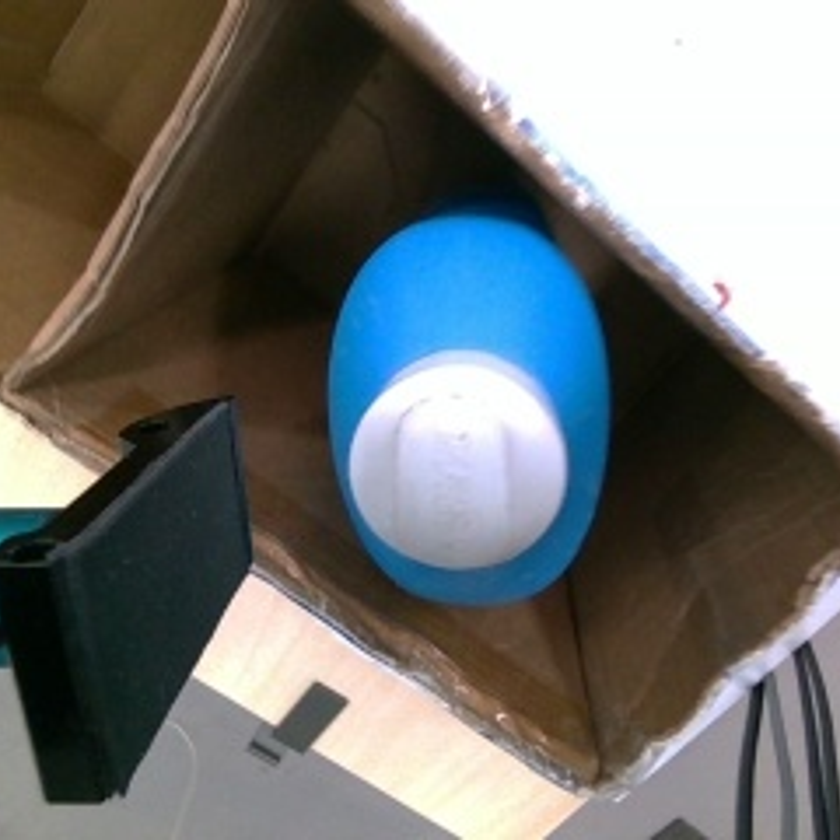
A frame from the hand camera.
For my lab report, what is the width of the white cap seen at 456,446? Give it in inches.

Approx. 1.3 inches

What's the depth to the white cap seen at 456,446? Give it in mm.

Approx. 108 millimeters

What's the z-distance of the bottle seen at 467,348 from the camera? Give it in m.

Approx. 0.118 meters

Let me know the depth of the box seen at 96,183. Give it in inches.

Approx. 9.7 inches

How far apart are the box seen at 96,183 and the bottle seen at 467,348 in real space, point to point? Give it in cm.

Approx. 18.9 centimeters

